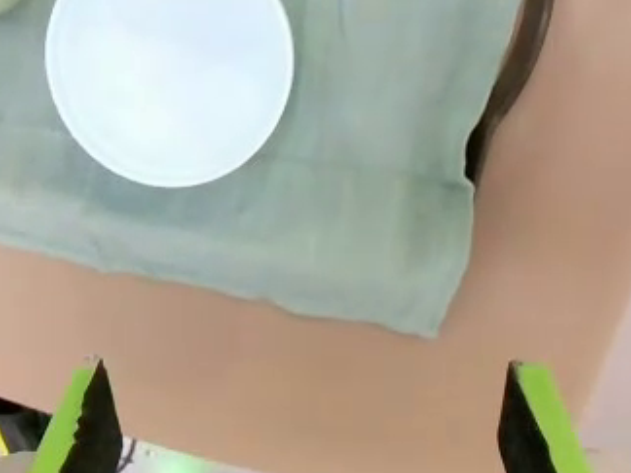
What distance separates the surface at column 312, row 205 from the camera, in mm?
About 373 millimetres.

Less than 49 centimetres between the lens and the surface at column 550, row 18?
Yes.

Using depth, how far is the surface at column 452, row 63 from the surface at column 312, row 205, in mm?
About 104 millimetres.

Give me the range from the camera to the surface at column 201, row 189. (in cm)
Somewhere near 38.2 centimetres.

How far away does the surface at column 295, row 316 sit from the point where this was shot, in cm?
The camera is 40.6 centimetres from the surface at column 295, row 316.

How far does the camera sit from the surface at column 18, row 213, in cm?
It's roughly 41.2 centimetres from the lens.

